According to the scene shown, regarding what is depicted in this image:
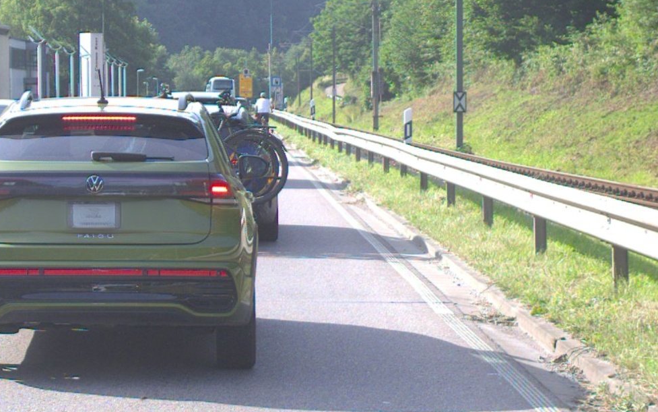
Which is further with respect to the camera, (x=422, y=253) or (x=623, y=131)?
(x=623, y=131)

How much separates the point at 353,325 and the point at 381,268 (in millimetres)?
5513

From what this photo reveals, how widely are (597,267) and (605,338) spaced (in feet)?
14.1

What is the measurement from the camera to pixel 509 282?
18730 mm

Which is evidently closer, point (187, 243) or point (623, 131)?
point (187, 243)

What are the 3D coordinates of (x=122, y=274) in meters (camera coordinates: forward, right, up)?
(11.45, -1.02, -0.34)

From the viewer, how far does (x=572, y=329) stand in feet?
49.2

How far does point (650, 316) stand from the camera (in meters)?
14.8

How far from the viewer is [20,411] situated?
1128 centimetres

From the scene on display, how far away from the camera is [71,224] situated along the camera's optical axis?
11483mm

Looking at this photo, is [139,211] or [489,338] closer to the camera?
[139,211]

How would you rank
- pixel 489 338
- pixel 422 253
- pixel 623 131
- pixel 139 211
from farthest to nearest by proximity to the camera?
pixel 623 131
pixel 422 253
pixel 489 338
pixel 139 211

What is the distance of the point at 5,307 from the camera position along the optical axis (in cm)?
1142

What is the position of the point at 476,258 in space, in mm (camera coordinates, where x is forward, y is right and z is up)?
(21324, 1356, -478)

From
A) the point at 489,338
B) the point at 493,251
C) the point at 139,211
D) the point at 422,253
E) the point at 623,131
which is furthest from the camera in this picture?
the point at 623,131

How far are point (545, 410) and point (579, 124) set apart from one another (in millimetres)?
69097

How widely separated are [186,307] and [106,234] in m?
0.56

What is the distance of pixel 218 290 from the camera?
11522 mm

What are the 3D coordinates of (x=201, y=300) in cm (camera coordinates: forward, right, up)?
(1144, -63, -46)

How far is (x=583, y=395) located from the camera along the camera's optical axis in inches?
496

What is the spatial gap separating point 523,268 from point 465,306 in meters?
2.01

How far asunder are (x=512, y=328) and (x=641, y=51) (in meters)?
65.1

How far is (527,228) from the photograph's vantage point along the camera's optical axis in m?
23.8
